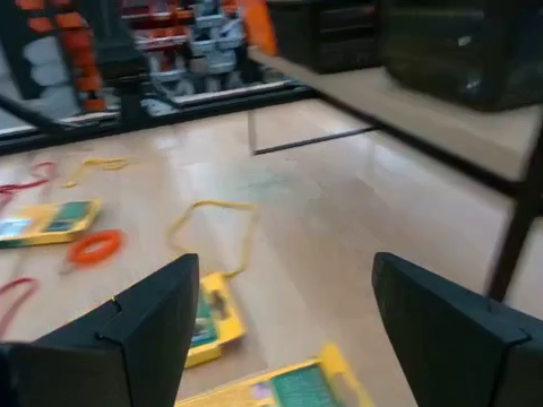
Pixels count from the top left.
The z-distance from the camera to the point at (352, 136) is 23.0 inches.
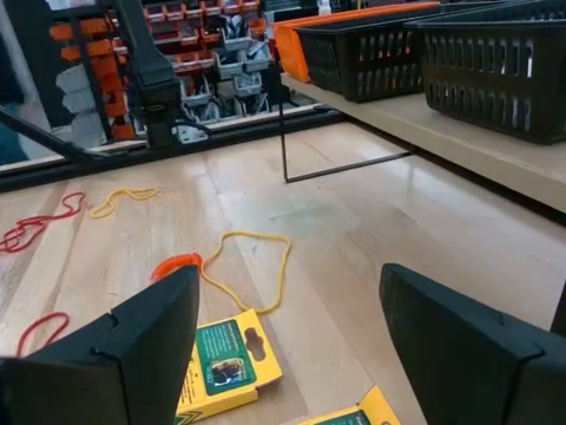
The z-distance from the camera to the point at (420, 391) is 3.5 inches.
